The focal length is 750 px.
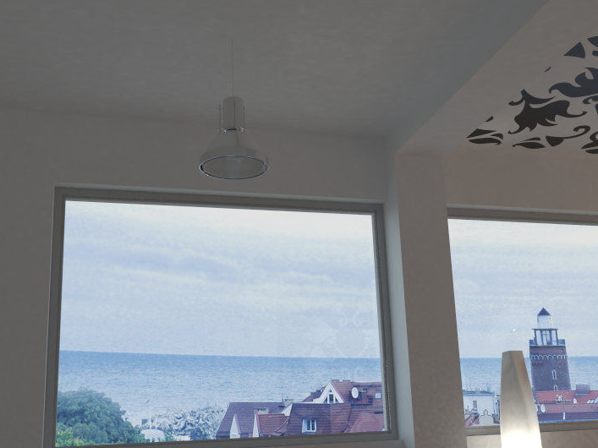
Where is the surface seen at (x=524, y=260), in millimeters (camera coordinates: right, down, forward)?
(1865, 303, 6084)

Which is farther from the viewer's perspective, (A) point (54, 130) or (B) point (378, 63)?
(A) point (54, 130)

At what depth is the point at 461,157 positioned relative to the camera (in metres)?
6.05

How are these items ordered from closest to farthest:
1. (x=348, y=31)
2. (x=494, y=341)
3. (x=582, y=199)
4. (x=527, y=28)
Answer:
1. (x=527, y=28)
2. (x=348, y=31)
3. (x=494, y=341)
4. (x=582, y=199)

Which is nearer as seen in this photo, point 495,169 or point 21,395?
point 21,395

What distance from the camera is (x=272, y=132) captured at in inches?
224

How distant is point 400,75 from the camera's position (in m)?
4.89

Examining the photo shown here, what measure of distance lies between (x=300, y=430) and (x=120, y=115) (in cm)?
254

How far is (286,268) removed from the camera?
5544 millimetres

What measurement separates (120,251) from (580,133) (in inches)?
144

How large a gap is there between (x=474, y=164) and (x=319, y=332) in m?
1.92

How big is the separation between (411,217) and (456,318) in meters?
0.91

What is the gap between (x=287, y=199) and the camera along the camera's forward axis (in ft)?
18.6

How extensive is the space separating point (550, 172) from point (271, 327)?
8.99 ft

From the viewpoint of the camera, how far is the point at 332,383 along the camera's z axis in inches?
212

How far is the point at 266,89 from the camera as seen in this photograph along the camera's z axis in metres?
5.03

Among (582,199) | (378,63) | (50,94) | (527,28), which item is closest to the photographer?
(527,28)

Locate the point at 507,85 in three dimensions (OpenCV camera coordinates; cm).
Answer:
(129, -86, 462)

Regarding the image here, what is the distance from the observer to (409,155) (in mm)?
5695

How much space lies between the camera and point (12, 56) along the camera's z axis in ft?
15.0

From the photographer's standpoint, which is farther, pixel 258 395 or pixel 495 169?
pixel 495 169

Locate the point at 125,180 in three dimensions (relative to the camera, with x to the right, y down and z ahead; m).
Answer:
(-1.19, -0.30, 5.30)

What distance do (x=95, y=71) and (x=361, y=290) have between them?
95.1 inches
